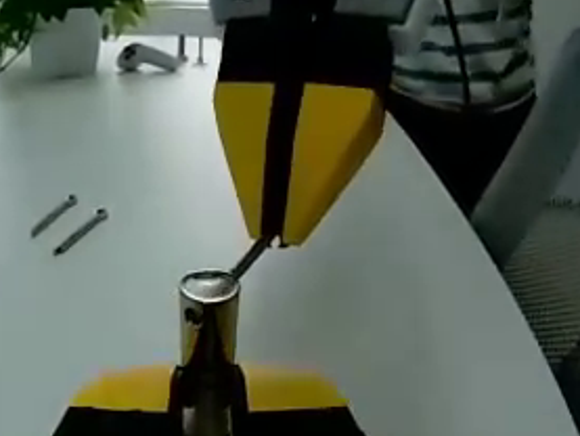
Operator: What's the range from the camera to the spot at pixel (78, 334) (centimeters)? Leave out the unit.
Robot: 15.8
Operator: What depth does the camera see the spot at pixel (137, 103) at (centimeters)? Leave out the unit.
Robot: 53.7
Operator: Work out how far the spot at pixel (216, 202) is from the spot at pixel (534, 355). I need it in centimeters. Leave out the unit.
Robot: 21.1
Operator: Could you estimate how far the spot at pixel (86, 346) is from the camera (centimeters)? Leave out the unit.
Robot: 15.3
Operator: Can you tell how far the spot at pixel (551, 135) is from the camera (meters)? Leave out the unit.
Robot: 0.262
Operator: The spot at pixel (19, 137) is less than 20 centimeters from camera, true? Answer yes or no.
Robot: No
